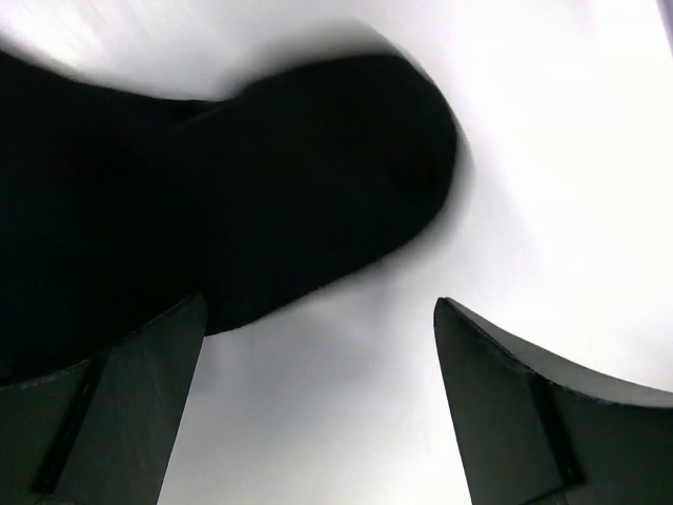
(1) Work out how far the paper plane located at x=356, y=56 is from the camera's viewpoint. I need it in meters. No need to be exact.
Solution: Not found.
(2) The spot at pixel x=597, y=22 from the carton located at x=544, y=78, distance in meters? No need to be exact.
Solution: Not in frame.
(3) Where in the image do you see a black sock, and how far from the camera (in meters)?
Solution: x=263, y=178, 0.14 m
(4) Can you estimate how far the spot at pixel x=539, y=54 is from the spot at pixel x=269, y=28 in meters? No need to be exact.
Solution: About 0.13 m.
